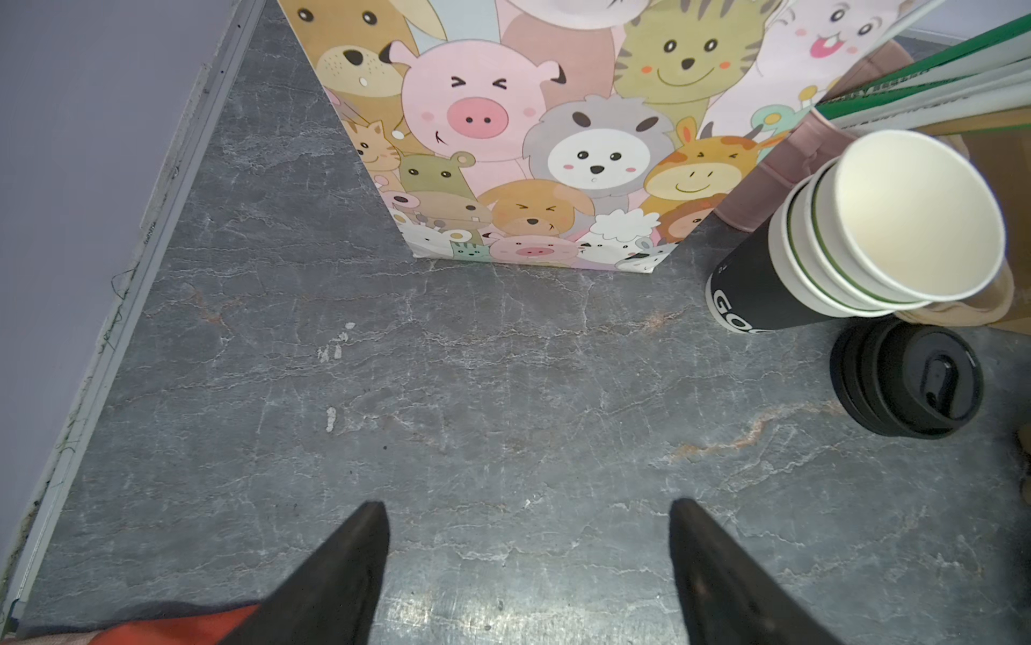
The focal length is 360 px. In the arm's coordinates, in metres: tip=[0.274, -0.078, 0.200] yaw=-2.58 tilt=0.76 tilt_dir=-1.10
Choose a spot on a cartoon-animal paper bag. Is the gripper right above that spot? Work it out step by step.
Cartoon-animal paper bag: pixel (556, 130)
Going straight down, the gripper lands at: (497, 466)
Offset right in the image ≈ 0.021 m
Offset up in the image ≈ 0.148 m
Image right, in the arm's axes = (cos(yaw), sin(yaw)) = (cos(-2.58), sin(-2.58)) = (-0.846, -0.533)
Image up, in the arm's axes = (-sin(yaw), cos(yaw)) = (0.533, -0.846)
Move = offset right * image right + offset up * image up = 0.021 * (-0.846, -0.533) + 0.148 * (0.533, -0.846) = (0.061, -0.136) m
Target = tip + move = (0.274, -0.078) + (0.061, -0.136) = (0.335, -0.214) m
Distance to move = sqrt(0.061^2 + (-0.136)^2) = 0.149 m
Lined up (within 0.02 m)? 0.149 >= 0.02, so no
